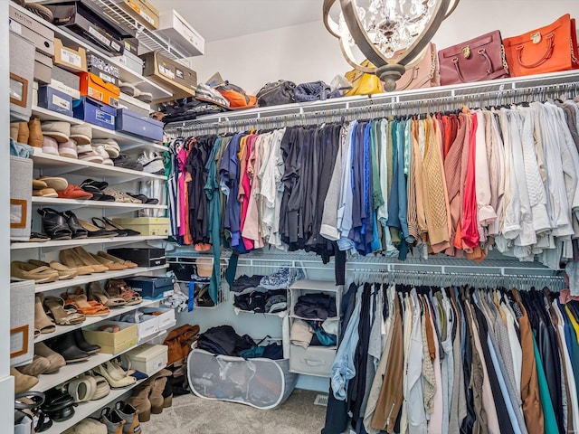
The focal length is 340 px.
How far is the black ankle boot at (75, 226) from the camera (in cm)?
167.7
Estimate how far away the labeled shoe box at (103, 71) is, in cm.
181.4
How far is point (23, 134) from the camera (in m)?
1.401
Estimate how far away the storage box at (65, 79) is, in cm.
163.3
